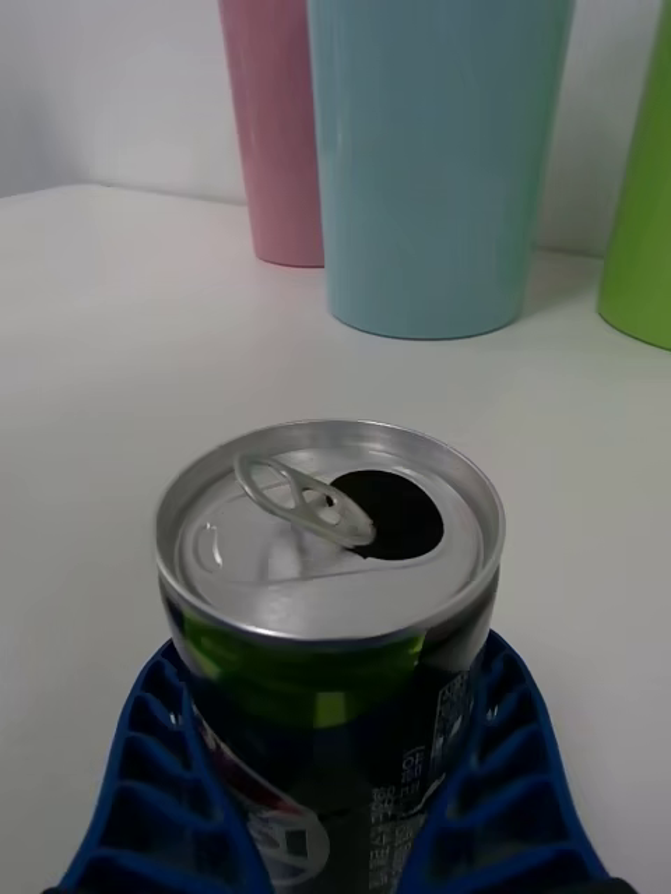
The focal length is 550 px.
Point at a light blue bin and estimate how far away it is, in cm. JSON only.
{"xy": [434, 154], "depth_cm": 30.5}
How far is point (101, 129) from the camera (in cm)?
85.7
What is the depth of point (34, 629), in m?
0.191
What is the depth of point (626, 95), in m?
0.435
